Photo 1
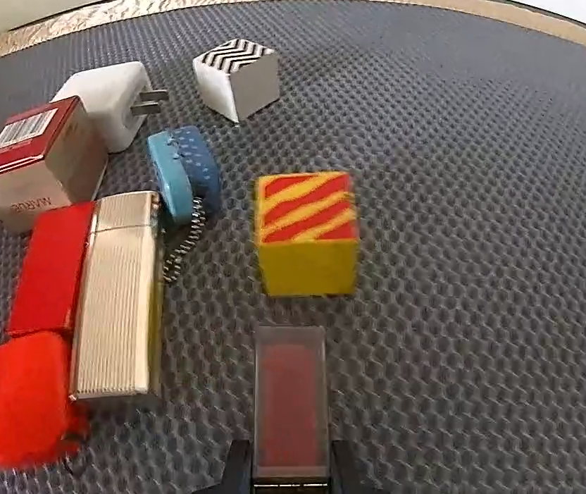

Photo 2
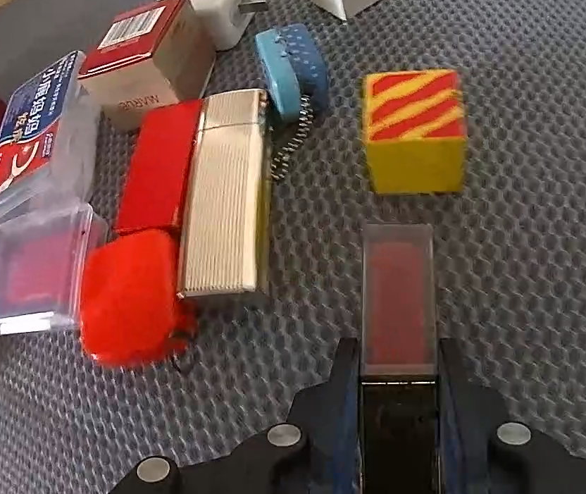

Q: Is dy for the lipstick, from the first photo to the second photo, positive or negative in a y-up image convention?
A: positive
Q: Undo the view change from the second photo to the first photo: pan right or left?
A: left
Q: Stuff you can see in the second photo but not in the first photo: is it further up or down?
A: down
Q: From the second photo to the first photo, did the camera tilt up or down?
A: up
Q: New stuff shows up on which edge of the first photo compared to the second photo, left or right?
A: right
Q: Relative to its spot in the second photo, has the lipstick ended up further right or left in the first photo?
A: left
